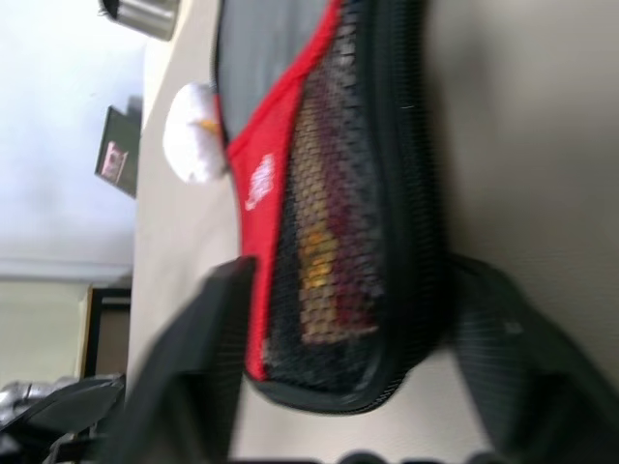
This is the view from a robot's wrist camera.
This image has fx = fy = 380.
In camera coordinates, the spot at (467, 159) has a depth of 100 millimetres.
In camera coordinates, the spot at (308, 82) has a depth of 135 millimetres.
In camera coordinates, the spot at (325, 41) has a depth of 124 millimetres.
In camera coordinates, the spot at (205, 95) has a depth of 264 millimetres.
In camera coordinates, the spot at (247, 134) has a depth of 190 millimetres.
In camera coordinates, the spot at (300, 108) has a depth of 139 millimetres.
